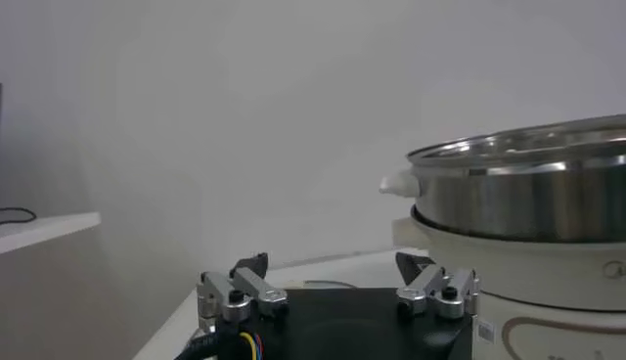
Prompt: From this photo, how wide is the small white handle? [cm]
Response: 4.2 centimetres.

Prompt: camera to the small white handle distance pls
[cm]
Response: 36.1 centimetres.

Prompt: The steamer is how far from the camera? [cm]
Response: 24.9 centimetres.

